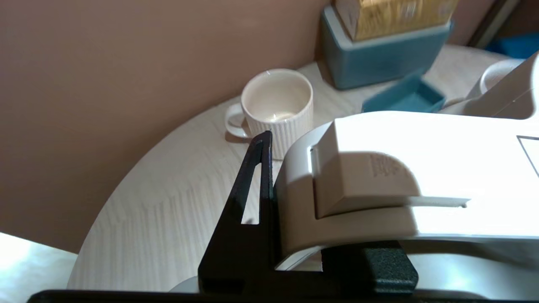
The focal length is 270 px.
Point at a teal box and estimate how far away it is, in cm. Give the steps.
Position in the image: (377, 60)
Opposite edges: (322, 46), (433, 60)
Size in the image = sqrt((433 - 322)^2 + (60 - 46)^2) = 112 px
Real size ≈ 17.8 cm
Distance = focal length * real size / size in the image = 270 * 17.8 / 112 = 42.9 cm
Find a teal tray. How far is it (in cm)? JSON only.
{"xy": [410, 96], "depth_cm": 43.4}
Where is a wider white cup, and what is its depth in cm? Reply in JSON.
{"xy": [276, 104], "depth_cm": 41.9}
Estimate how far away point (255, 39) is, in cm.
44.1
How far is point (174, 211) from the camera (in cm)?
42.3
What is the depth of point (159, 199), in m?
0.434
